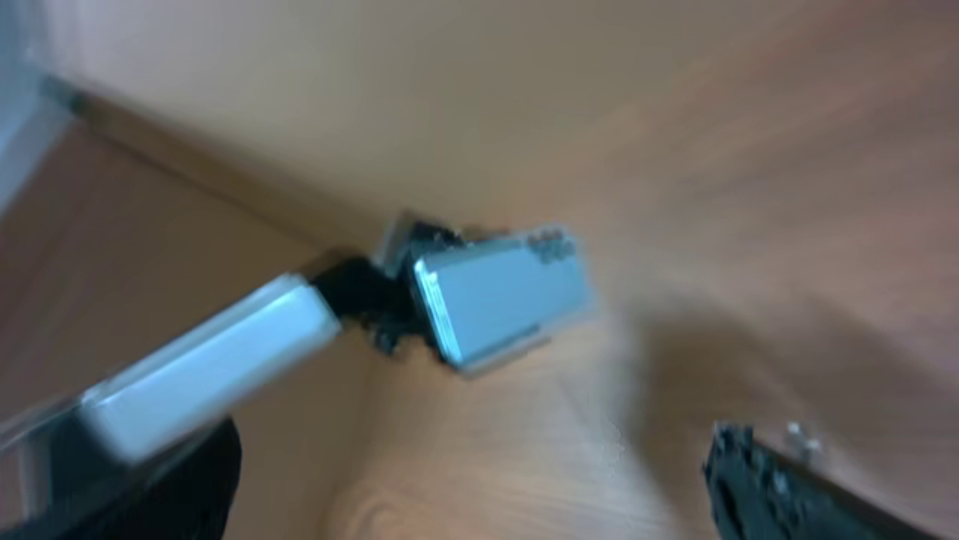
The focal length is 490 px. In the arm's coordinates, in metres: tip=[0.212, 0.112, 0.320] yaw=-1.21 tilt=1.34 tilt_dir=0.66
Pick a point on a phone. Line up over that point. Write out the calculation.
Phone: at (502, 300)
Where the gripper would land: below the picture
Gap right in the picture ≈ -0.121 m
Gap up in the picture ≈ 0.180 m
Picture right, in the arm's axes = (cos(yaw), sin(yaw)) = (cos(-1.21), sin(-1.21)) = (0.353, -0.936)
Picture up, in the arm's axes = (-sin(yaw), cos(yaw)) = (0.936, 0.353)
Move = gap right × picture right + gap up × picture up = -0.121 × (0.353, -0.936) + 0.180 × (0.936, 0.353) = (0.126, 0.177) m
New position = tip + move = (0.212, 0.112) + (0.126, 0.177) = (0.338, 0.289) m
Distance to move = √(0.126² + 0.177²) = 0.217 m
Lined up to begin with (within 0.02 m)? 0.217 ≥ 0.02, so no
